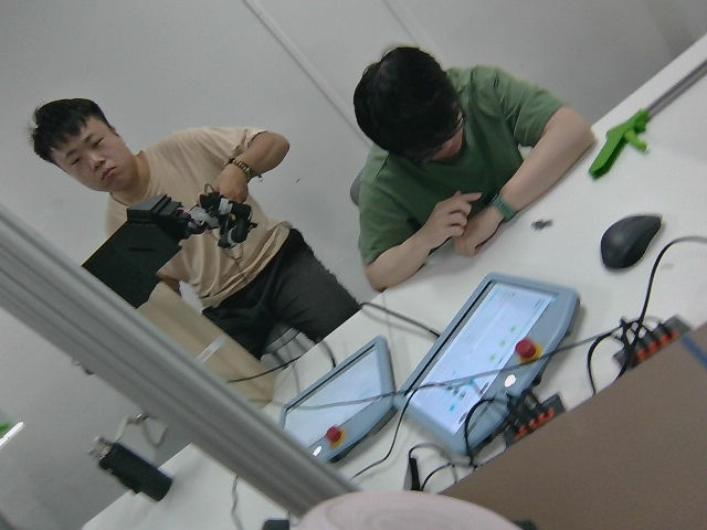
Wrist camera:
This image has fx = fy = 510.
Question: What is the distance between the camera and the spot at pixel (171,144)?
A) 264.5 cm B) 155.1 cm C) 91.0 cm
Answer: B)

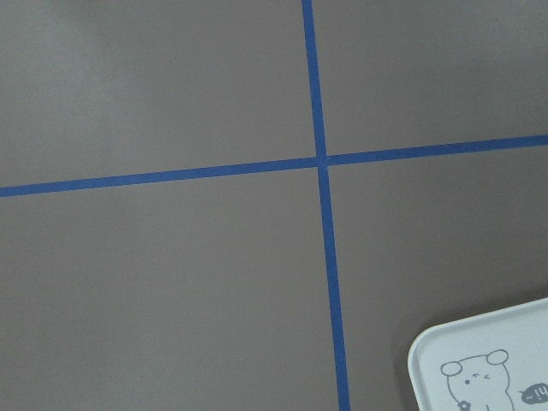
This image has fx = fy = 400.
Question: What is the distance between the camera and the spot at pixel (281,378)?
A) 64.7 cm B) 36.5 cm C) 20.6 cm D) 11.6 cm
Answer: B)

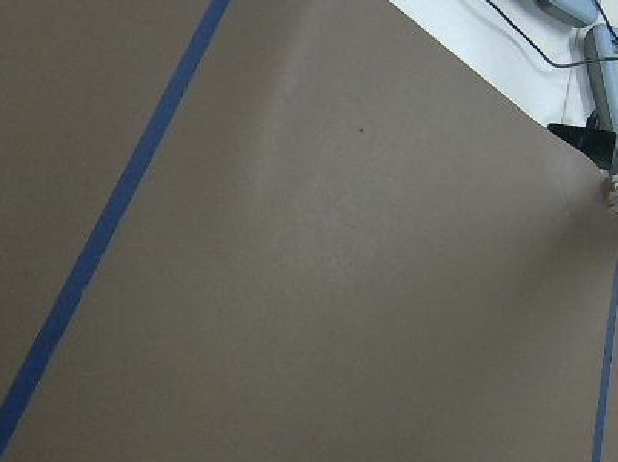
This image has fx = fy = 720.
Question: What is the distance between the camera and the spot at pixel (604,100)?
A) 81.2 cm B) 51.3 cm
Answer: A)

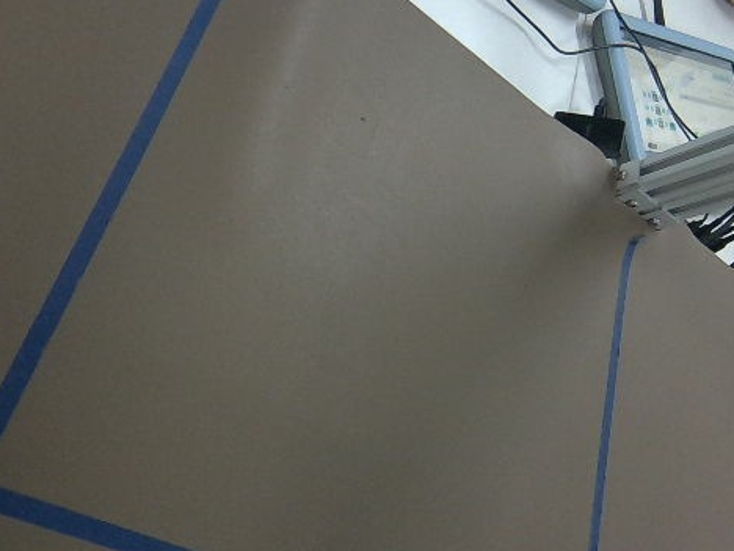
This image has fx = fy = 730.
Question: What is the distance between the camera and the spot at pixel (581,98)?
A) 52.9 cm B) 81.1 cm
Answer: B)

